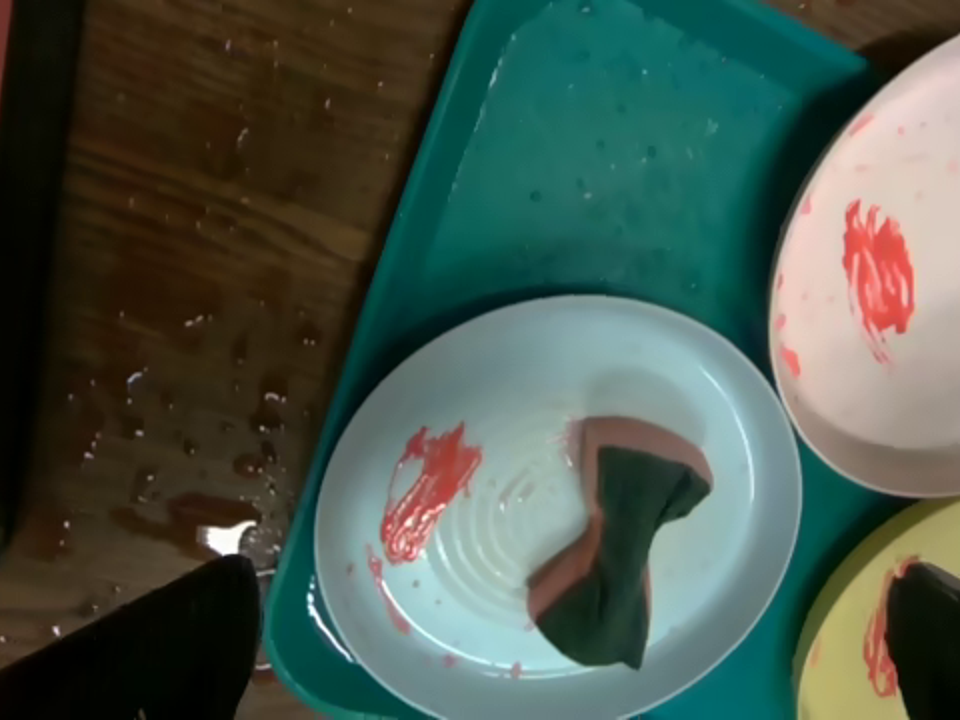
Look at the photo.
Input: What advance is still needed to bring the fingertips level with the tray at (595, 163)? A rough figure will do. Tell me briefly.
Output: 7 inches more.
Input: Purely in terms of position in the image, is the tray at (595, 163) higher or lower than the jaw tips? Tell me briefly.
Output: The tray at (595, 163) is higher in the image.
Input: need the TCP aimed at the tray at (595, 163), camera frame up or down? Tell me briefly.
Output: Nudge it up.
